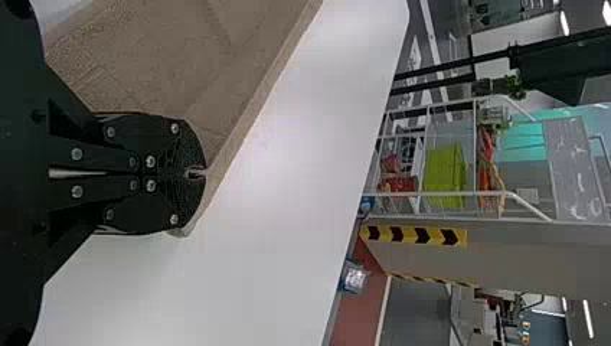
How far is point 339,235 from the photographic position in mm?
585

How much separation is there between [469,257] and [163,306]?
8.072 feet

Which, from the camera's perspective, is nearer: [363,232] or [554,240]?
[554,240]

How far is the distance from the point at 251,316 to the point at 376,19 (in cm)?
80.9

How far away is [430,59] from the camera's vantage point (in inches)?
220.47

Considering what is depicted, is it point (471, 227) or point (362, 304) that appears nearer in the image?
point (471, 227)

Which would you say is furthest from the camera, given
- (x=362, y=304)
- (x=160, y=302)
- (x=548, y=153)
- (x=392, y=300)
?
(x=392, y=300)

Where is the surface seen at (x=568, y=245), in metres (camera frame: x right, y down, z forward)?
(1.544, 0.443, 1.853)

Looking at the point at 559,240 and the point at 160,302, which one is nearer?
the point at 160,302

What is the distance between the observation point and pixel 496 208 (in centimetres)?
164.0

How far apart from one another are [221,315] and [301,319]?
164 millimetres

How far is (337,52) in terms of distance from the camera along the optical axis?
0.650m

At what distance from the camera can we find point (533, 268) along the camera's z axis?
214.0 centimetres

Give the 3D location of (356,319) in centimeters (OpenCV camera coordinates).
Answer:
(37.5, 119.4, 251.9)

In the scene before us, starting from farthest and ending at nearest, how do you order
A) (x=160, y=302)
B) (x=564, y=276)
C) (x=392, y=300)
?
(x=392, y=300) > (x=564, y=276) > (x=160, y=302)

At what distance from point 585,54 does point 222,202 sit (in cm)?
238.1

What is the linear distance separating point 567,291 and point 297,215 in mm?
2668

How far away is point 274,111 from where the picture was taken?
0.457 meters

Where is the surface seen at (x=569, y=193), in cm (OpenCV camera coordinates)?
(131.5, 11.3, 157.0)

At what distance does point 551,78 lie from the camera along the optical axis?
6.370ft

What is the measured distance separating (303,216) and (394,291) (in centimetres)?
316.4

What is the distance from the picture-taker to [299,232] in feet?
1.573

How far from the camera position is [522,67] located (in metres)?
1.991
